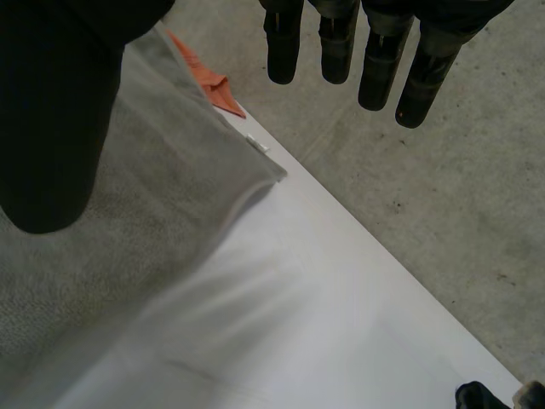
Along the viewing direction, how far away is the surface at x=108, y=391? 181 millimeters.
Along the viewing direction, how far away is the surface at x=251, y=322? 283 millimeters.
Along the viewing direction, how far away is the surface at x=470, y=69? 555 millimeters.
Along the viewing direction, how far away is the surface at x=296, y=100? 726 millimeters.
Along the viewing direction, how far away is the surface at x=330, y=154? 696 millimeters.
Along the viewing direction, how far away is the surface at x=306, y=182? 657 millimeters.
